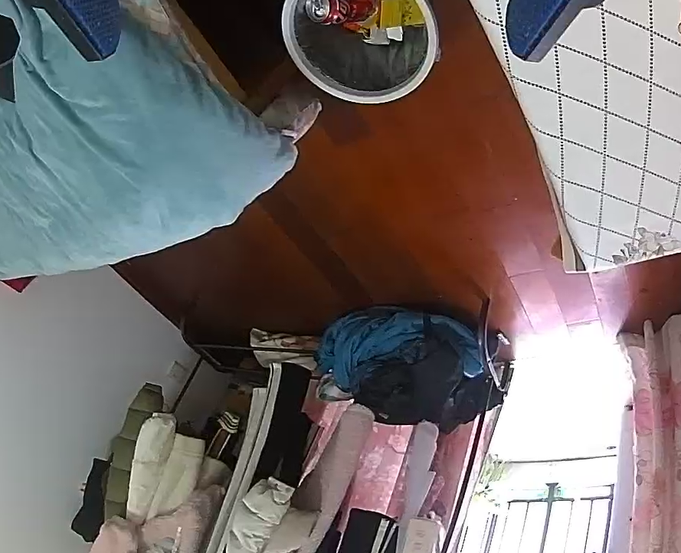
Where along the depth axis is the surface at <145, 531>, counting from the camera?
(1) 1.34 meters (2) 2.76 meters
1
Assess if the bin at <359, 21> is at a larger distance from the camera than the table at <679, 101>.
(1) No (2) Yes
2
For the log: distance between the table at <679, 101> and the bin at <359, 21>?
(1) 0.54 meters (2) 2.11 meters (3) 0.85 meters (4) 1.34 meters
1
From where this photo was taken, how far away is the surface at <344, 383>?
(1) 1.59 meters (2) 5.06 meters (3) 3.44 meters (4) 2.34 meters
1
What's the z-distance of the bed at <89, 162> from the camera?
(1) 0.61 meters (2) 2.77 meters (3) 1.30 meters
1
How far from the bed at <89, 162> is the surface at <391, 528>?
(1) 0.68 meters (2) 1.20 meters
2
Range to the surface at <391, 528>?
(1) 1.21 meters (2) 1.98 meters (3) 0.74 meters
1
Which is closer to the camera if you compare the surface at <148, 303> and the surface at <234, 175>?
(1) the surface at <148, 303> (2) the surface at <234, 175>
2
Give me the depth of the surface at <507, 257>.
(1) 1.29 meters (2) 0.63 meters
1
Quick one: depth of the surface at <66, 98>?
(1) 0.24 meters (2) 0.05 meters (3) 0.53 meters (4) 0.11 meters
3
